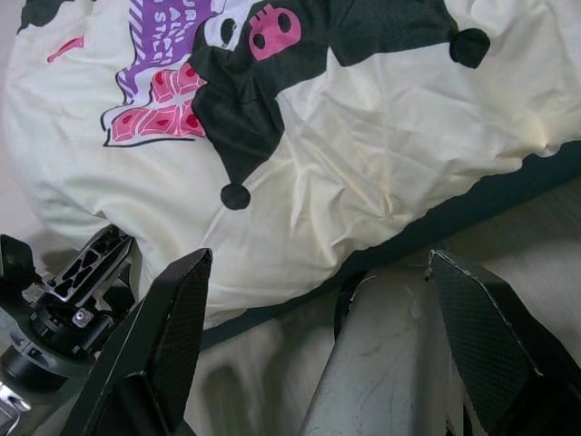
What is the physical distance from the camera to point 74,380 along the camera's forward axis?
0.272 m

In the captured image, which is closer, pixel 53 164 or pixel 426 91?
pixel 426 91

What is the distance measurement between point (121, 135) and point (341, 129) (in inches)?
7.16

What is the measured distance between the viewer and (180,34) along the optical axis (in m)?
0.294

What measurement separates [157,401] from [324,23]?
8.65 inches

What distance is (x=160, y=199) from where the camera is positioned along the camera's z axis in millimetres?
275

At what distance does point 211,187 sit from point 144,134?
73mm

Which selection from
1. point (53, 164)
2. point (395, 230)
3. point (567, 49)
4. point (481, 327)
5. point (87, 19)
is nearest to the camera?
point (481, 327)

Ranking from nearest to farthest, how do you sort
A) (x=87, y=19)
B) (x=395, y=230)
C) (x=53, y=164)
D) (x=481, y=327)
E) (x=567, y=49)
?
(x=481, y=327) → (x=567, y=49) → (x=395, y=230) → (x=53, y=164) → (x=87, y=19)

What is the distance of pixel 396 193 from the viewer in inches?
8.34

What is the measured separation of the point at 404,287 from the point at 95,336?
0.750 ft

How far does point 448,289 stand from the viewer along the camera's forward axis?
103 mm

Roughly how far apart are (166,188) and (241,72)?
0.099 m

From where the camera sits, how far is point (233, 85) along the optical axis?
25.4cm

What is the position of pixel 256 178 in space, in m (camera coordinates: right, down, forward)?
(-0.021, -0.023, 0.242)

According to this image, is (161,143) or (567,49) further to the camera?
(161,143)

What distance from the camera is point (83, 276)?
27.0 cm

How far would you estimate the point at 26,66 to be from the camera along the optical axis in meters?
0.422

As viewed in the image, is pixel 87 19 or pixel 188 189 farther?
pixel 87 19

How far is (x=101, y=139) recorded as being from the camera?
301 millimetres

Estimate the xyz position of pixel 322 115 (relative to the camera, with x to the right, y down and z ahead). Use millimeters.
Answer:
(20, -58, 218)

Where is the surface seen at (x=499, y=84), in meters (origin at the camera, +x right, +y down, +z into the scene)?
(0.100, -0.061, 0.173)
